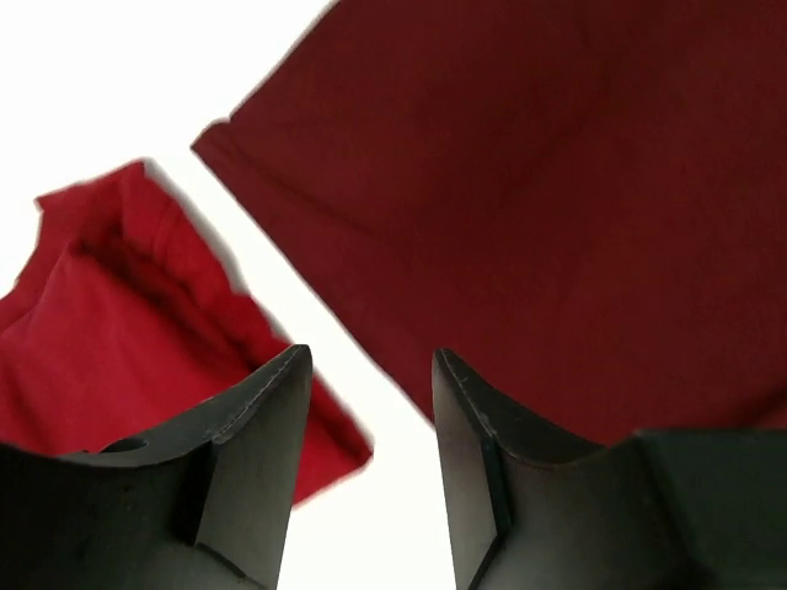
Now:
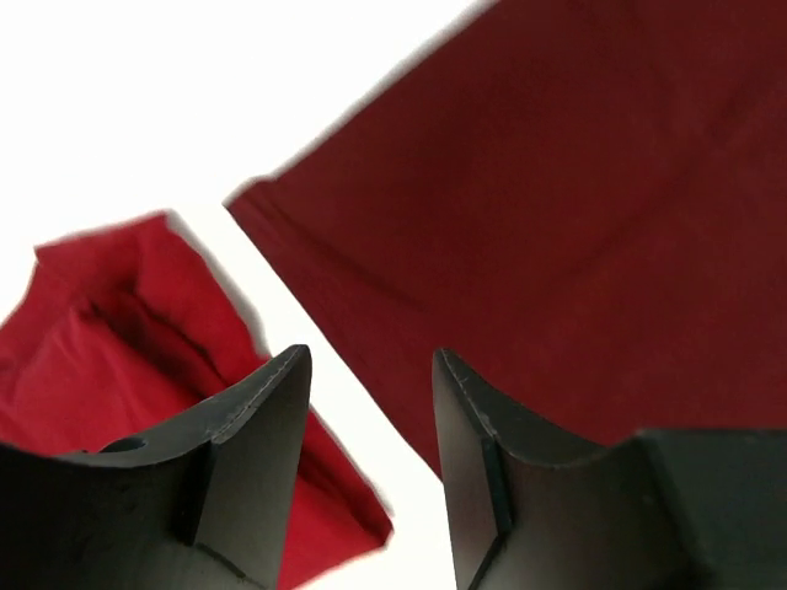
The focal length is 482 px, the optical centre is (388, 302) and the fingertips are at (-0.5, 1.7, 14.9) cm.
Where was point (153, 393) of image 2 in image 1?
[141, 325]
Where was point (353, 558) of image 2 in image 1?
[336, 480]
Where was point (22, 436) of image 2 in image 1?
[36, 369]
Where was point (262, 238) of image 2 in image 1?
[229, 179]
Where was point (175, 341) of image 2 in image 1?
[159, 279]
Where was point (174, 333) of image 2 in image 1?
[158, 272]
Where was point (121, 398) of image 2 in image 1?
[115, 332]
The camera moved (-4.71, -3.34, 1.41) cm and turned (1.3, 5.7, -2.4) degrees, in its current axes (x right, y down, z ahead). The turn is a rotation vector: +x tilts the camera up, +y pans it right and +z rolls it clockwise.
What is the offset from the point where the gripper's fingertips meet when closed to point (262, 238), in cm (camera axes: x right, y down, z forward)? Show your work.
In image 1: (229, 179)
Lens distortion: small
Without the rotation = (229, 179) rotated by (-1.3, -5.7, 2.4) degrees = (180, 178)
Disparity in x = 180 − 262 = -82 px
Pixels from centre = 180 − 388 = -208 px
Depth = (focal length × move right − pixels from centre × move ahead) ÷ disparity = (482 × (-4.71) − (-208) × 1.41) ÷ (-82) = (-2270.22 − (-293.28)) ÷ (-82) = -1976.94 ÷ (-82) = 24.1 cm
Right of the camera = (x − centre x) × depth ÷ focal length = (262 − 388) × 24.1 ÷ 482 = -6.3 cm
Down from the camera = (y − centre y) × depth ÷ focal length = (238 − 302) × 24.1 ÷ 482 = -3.2 cm
Offset = (right, down, depth) − fingertips = (-6.3, -3.2, 24.1) − (-0.5, 1.7, 14.9) = (-5.8, -4.9, 9.2) cm
Between the fingers? no
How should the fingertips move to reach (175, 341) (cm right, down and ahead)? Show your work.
In image 1: (159, 279)
Lens distortion: small
Without the rotation = (159, 279) rotated by (-1.3, -5.7, 2.4) degrees = (98, 278)
Disparity in x = 98 − 175 = -77 px
Pixels from centre = 98 − 388 = -290 px
Depth = (focal length × move right − pixels from centre × move ahead) ÷ disparity = (482 × (-4.71) − (-290) × 1.41) ÷ (-77) = (-2270.22 − (-408.9)) ÷ (-77) = -1861.32 ÷ (-77) = 24.2 cm
Right of the camera = (x − centre x) × depth ÷ focal length = (175 − 388) × 24.2 ÷ 482 = -10.7 cm
Down from the camera = (y − centre y) × depth ÷ focal length = (341 − 302) × 24.2 ÷ 482 = 2.0 cm
Offset = (right, down, depth) − fingertips = (-10.7, 2.0, 24.2) − (-0.5, 1.7, 14.9) = (-10.2, 0.3, 9.3) cm
Between the fingers? no
